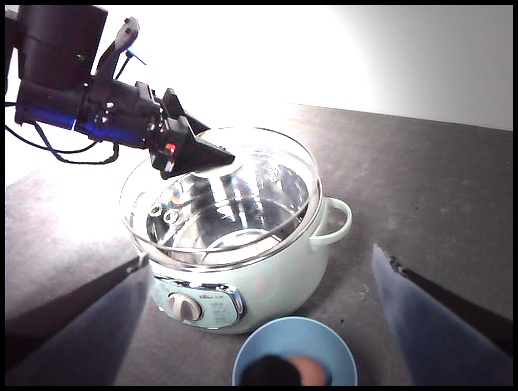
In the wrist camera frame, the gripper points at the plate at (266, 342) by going down.
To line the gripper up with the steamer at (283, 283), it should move 0.8 inches to the right and 6.2 inches down.
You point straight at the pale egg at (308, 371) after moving 1.8 inches to the right and 9.5 inches down.
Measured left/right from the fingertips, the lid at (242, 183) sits 1.3 inches to the left.
